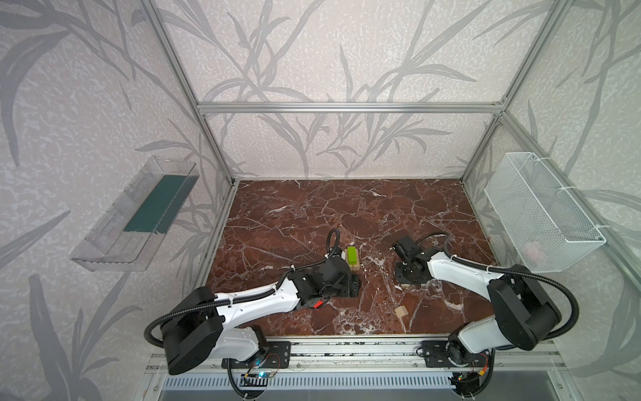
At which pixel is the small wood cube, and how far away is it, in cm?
(401, 311), 82.9 cm
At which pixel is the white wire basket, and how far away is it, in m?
(557, 239), 0.613 m
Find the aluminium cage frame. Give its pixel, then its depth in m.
(631, 268), 0.544 m
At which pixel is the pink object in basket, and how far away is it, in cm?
(530, 249), 76.4 cm
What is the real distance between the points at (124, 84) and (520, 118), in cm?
128.3
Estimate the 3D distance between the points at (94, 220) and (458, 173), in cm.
140.7
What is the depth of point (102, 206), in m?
0.60
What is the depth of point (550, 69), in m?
0.78
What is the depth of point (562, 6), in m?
0.71
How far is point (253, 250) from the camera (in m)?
0.99
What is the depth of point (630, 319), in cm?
57.2
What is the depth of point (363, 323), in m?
0.81
